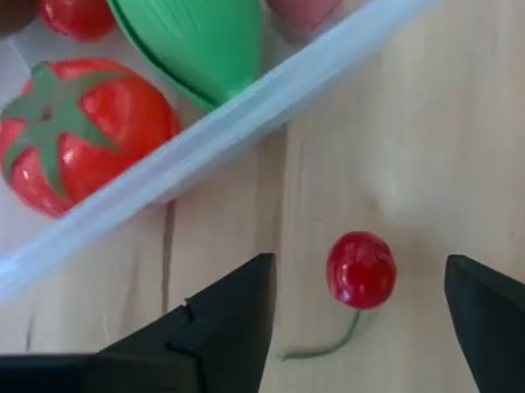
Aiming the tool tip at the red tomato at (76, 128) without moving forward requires 7.9 cm left and 3.6 cm up.
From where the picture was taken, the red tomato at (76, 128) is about 11.2 cm away.
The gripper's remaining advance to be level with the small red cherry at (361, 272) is 2.4 cm.
